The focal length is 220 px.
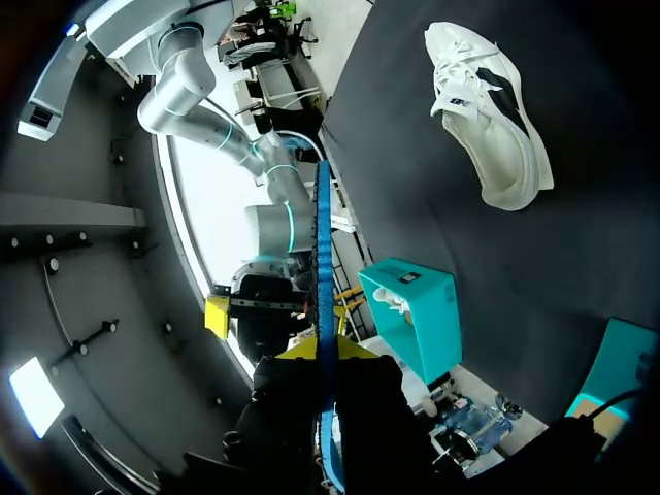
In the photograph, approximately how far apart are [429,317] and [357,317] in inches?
122.99

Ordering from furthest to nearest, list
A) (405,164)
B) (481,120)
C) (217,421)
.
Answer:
(217,421), (405,164), (481,120)

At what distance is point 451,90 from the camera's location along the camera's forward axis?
16.0cm

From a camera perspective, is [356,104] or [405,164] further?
[356,104]

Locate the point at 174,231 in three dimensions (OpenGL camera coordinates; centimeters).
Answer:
(-217.9, 30.4, -253.1)

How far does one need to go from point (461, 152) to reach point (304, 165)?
117.46 inches

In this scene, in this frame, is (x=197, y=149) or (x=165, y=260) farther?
(x=197, y=149)

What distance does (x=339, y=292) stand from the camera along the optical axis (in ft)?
9.835

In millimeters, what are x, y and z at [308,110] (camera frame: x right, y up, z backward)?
(-225, 1647, -2135)

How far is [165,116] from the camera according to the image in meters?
0.282

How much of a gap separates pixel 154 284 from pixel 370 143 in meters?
3.408

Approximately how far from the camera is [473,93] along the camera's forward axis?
0.145 metres

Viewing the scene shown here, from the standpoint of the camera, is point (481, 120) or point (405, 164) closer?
point (481, 120)

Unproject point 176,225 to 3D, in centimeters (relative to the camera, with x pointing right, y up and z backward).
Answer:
(-215.7, 39.4, -254.8)

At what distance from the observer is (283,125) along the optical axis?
1.876 meters

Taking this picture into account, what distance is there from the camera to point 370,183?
71.2 cm

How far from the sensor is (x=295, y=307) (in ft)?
0.773

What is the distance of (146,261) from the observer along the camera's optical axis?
242.3 cm

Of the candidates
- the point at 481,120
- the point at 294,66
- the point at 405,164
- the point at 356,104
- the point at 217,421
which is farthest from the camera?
the point at 294,66

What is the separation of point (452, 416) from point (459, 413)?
88 mm

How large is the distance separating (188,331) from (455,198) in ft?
11.668

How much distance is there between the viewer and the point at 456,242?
16.46 inches

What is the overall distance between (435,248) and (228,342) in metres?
3.144
